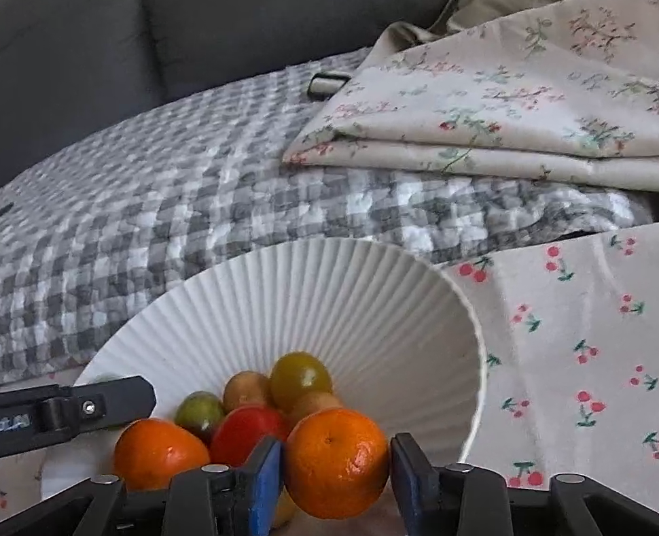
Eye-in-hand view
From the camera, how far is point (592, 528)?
6.3 cm.

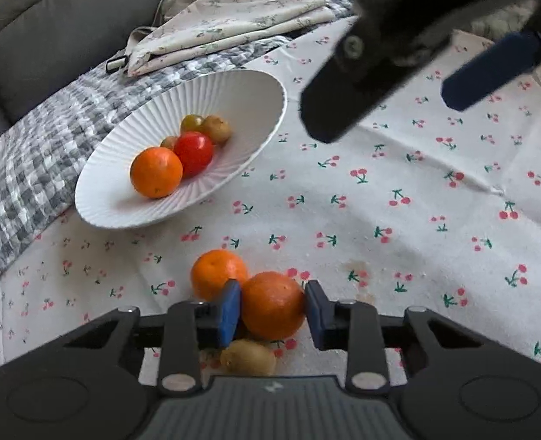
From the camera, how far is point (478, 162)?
19.6 cm.

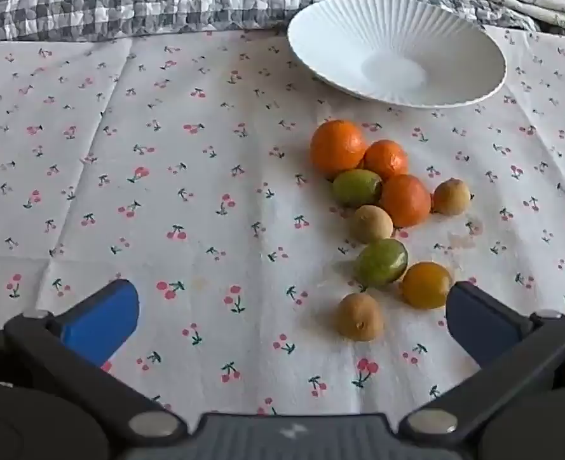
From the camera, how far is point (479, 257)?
30.9 cm.

